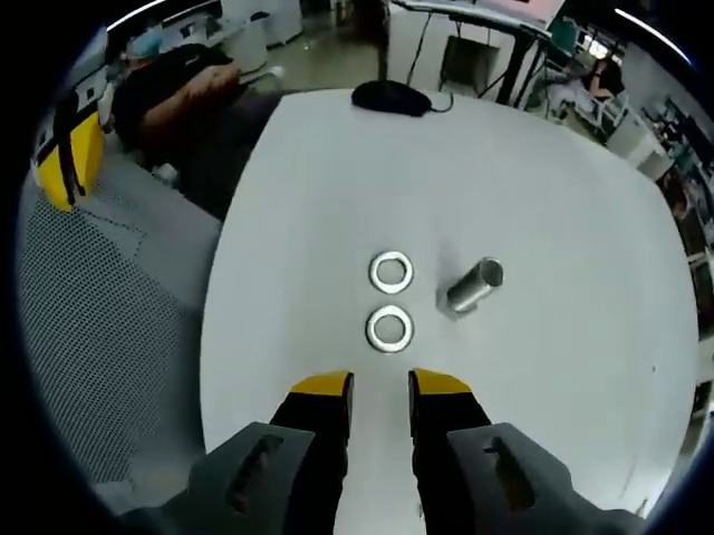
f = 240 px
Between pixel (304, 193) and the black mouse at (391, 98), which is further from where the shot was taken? The black mouse at (391, 98).
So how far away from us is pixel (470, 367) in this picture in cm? 16cm.
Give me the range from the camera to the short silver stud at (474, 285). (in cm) 13cm.
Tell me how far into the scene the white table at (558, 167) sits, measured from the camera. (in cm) 25cm.
